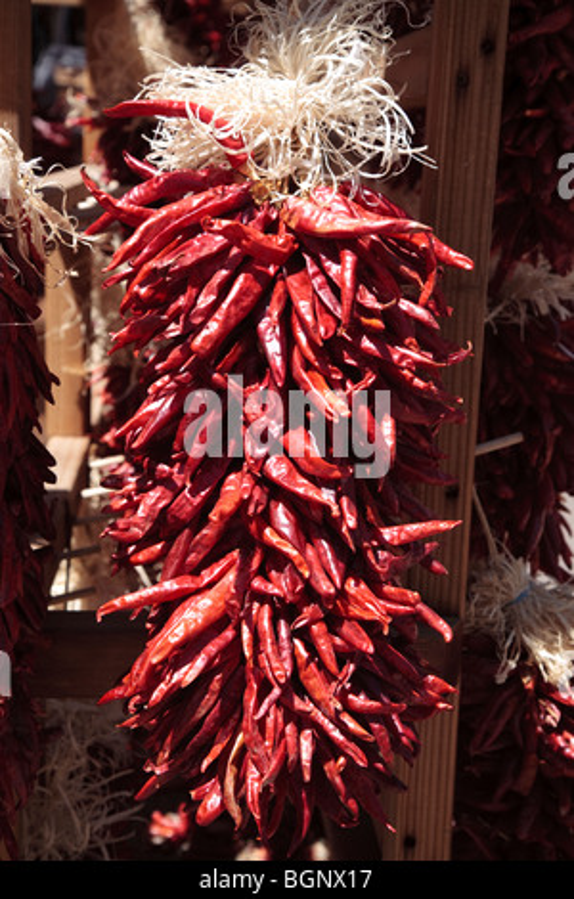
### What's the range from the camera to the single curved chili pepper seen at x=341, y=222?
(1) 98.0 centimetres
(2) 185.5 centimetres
(1) 98.0 centimetres

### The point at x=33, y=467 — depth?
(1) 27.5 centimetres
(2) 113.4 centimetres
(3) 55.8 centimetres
(2) 113.4 centimetres

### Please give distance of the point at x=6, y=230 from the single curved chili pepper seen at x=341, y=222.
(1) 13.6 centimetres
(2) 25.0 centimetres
(2) 25.0 centimetres

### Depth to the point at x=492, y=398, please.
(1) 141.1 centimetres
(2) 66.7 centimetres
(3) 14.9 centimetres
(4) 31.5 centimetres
(1) 141.1 centimetres

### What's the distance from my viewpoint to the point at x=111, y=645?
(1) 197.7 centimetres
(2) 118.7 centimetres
(2) 118.7 centimetres

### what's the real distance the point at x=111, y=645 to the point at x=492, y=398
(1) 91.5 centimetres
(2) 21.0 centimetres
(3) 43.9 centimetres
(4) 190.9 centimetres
(3) 43.9 centimetres

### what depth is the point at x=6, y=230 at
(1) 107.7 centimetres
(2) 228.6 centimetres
(1) 107.7 centimetres

